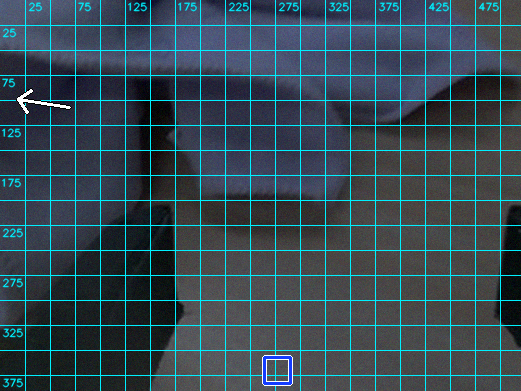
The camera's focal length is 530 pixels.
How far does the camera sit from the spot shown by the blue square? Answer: 152 millimetres
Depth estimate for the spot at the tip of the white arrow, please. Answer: 181 millimetres
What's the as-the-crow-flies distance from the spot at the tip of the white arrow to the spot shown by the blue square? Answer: 122 millimetres
